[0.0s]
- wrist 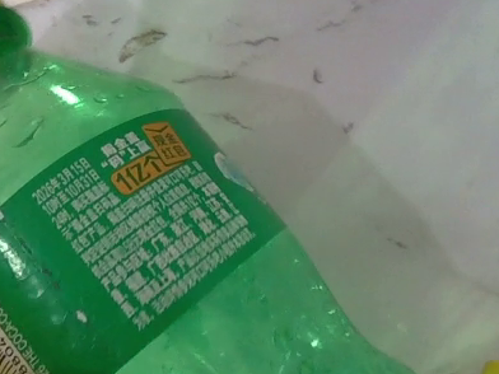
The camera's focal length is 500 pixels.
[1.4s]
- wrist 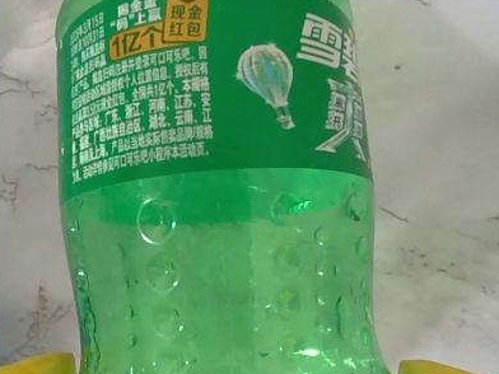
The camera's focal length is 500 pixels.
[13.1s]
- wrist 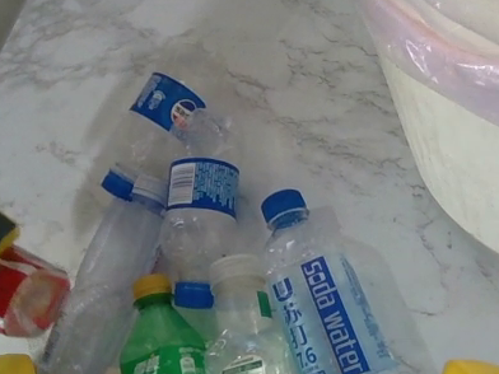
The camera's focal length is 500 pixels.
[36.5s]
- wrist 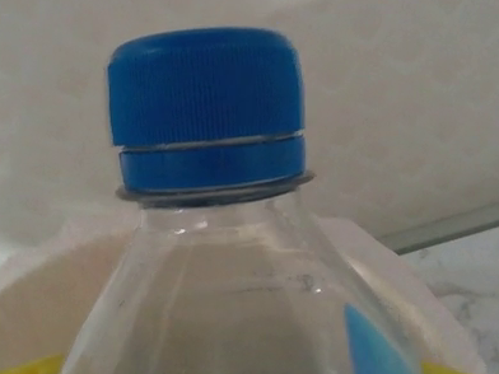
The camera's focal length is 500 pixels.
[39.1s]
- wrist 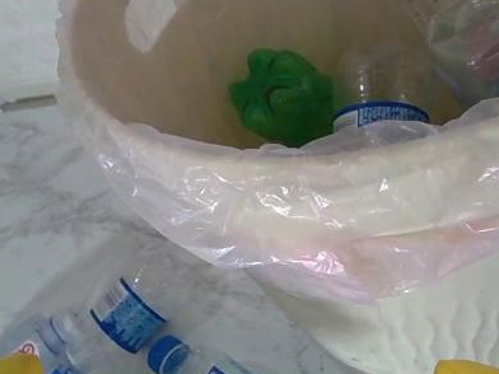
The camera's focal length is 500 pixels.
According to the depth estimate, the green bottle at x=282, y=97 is 31.9 centimetres from the camera.
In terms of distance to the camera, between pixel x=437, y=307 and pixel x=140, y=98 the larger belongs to pixel x=140, y=98.
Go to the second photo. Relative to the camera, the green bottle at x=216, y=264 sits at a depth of 7.4 centimetres.
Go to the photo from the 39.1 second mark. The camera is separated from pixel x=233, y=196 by 13.6 centimetres.
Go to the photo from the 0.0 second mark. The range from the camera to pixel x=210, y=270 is 8.2 centimetres.
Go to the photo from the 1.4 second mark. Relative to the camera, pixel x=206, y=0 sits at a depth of 7.9 centimetres.
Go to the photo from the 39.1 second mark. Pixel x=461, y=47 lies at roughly 20.9 centimetres from the camera.
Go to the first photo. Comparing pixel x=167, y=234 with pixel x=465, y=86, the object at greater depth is pixel x=465, y=86.
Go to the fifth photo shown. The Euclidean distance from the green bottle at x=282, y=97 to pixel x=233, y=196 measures 19.5 centimetres.
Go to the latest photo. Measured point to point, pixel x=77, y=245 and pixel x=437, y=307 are 44.9 centimetres apart.
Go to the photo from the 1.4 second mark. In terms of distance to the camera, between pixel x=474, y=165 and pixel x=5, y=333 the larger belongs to pixel x=5, y=333.
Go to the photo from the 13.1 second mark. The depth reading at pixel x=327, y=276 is 31.8 centimetres.
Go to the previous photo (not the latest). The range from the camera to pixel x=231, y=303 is 7.1 centimetres.
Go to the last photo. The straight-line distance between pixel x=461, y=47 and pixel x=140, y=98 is 15.4 centimetres.
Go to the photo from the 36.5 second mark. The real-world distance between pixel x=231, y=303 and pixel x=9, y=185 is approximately 41.6 centimetres.
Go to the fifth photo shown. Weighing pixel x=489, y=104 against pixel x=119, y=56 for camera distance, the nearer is pixel x=489, y=104.
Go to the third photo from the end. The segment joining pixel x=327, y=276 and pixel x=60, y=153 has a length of 34.3 centimetres.
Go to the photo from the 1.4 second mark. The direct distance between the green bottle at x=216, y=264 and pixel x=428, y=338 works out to 11.0 centimetres.
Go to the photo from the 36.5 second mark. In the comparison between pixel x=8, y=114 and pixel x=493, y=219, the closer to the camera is pixel x=8, y=114.
